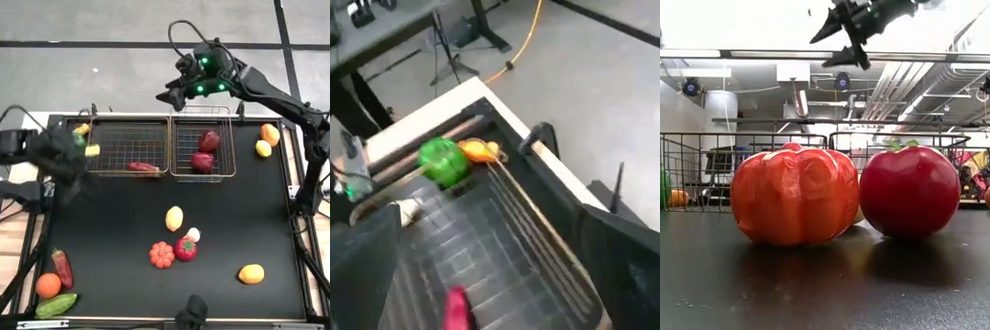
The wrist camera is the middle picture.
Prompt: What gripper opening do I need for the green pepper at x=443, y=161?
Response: Roughly 8.0 cm

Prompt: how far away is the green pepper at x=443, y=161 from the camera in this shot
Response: Roughly 50.4 cm

